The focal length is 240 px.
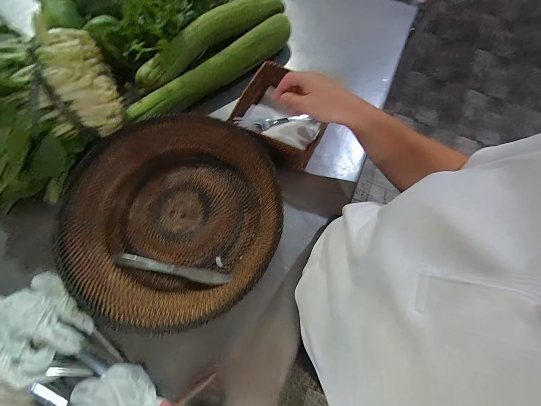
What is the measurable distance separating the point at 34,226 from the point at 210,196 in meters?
0.31

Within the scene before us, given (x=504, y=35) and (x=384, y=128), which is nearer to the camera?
(x=384, y=128)

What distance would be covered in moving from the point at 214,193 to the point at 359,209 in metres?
0.23

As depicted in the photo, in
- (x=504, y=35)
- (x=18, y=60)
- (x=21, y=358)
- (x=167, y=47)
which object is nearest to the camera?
(x=21, y=358)

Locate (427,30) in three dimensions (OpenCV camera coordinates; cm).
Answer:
(115.9, -127.0, 176.9)

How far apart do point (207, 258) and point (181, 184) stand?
0.447ft

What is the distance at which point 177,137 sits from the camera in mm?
428

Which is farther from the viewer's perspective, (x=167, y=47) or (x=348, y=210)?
(x=167, y=47)

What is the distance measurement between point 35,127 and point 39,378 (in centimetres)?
34.4

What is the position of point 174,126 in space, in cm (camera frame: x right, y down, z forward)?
(-16.7, -13.3, 41.6)

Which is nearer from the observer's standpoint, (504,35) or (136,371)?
(136,371)

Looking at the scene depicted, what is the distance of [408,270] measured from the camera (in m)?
0.18

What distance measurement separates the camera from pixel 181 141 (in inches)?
16.99

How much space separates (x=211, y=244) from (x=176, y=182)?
0.13 meters

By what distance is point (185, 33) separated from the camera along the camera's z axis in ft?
1.54

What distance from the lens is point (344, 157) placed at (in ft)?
1.50

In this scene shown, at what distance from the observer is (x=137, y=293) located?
351 millimetres

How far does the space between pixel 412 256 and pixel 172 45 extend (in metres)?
0.53

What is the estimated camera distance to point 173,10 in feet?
1.48

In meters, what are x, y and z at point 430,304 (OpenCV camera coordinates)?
(0.100, 0.064, 0.151)

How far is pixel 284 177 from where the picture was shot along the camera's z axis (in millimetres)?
434

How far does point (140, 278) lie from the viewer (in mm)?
366

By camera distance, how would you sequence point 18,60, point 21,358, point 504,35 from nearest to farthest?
point 21,358
point 18,60
point 504,35
